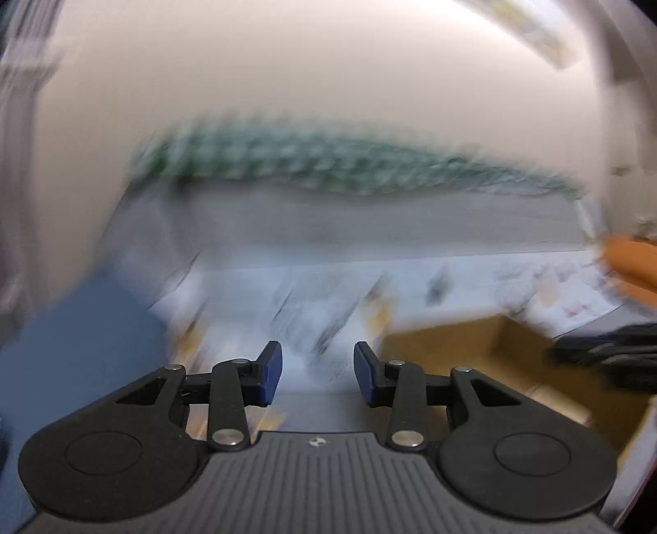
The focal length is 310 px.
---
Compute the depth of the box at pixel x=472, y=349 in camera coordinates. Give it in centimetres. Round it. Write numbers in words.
forty-eight centimetres
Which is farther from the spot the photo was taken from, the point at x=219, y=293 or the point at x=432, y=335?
the point at x=219, y=293
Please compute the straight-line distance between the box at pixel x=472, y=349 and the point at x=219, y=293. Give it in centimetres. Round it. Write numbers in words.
forty-seven centimetres
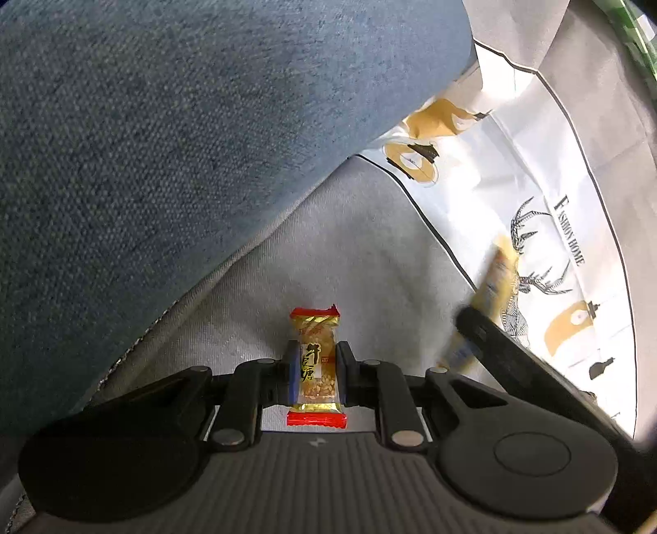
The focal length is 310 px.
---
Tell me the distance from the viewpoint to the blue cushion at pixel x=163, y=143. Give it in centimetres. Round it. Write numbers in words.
four centimetres
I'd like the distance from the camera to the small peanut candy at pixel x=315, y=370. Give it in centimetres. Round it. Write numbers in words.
fourteen centimetres
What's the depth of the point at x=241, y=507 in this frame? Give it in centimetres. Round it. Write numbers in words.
four centimetres
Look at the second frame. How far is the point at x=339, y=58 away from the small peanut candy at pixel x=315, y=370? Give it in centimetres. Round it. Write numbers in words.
thirteen centimetres
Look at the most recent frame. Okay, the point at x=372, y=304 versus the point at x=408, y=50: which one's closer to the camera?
the point at x=408, y=50
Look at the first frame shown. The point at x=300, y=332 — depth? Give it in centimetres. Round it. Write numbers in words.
sixty centimetres
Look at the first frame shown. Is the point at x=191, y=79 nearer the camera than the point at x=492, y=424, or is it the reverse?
the point at x=492, y=424
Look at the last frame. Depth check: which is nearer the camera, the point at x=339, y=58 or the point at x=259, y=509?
the point at x=259, y=509
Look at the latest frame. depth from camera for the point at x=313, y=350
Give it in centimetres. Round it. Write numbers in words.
fifteen centimetres
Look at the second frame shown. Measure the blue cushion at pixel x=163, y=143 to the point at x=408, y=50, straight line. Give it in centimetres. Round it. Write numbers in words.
eleven centimetres
